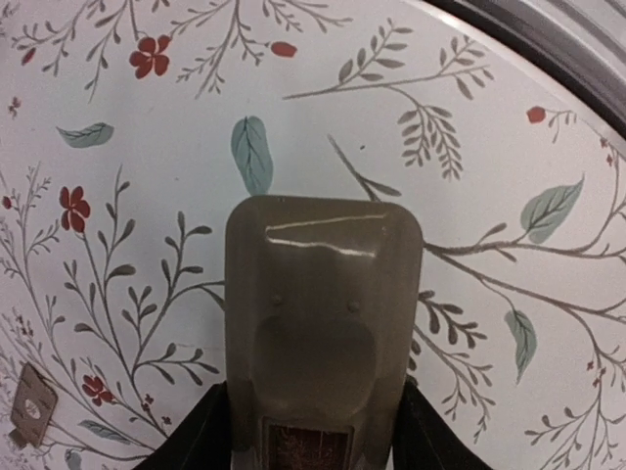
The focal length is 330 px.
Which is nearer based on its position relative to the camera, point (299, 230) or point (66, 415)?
point (299, 230)

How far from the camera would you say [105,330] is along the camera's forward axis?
0.105 m

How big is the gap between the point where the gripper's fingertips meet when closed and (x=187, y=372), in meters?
0.044

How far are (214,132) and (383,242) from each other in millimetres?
63

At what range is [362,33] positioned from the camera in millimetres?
94

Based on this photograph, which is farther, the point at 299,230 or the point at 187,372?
the point at 187,372

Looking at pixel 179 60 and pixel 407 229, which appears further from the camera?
pixel 179 60

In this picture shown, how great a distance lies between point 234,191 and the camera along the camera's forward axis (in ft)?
0.325

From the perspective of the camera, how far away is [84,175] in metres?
0.103

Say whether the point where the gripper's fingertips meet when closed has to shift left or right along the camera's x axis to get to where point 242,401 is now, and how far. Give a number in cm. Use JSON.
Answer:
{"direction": "left", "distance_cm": 1.8}

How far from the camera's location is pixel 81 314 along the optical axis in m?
0.105

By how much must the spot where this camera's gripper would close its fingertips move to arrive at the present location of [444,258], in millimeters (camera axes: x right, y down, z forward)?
(40, -43, 2)

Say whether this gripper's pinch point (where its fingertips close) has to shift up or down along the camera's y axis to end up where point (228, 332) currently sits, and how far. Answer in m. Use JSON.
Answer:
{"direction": "up", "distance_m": 0.026}

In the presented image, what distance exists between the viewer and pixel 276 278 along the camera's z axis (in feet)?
0.242

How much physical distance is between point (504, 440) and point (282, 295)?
10.7 centimetres

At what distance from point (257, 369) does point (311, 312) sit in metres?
0.020

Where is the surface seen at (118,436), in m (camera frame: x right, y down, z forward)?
(-0.081, 0.087, 0.107)

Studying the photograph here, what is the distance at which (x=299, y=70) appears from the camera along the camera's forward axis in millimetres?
96

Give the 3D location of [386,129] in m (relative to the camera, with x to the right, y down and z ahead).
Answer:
(0.023, -0.030, 0.095)

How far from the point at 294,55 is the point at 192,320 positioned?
0.092 meters

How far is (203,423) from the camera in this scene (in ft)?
0.228

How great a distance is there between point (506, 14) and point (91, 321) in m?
0.199

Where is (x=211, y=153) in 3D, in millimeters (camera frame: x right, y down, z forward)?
(-31, -24, 99)

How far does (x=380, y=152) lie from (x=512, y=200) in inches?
1.81

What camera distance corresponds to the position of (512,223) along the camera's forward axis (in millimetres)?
93
